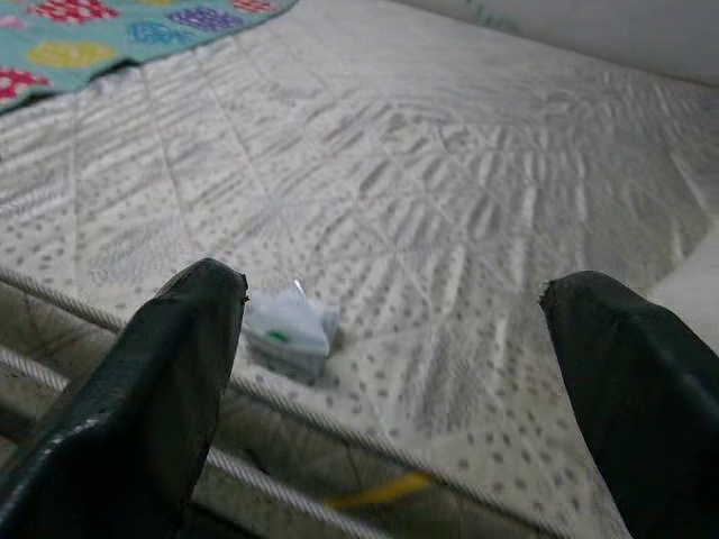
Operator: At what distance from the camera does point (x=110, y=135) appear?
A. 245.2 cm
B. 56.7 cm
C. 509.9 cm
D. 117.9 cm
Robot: B
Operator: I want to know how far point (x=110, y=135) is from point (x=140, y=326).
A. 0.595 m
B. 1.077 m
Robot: A
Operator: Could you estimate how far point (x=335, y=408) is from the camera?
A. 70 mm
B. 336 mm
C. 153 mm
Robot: B
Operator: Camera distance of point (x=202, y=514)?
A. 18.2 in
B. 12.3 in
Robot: A
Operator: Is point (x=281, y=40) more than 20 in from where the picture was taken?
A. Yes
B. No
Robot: A
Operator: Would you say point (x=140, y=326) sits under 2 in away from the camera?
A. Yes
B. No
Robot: B
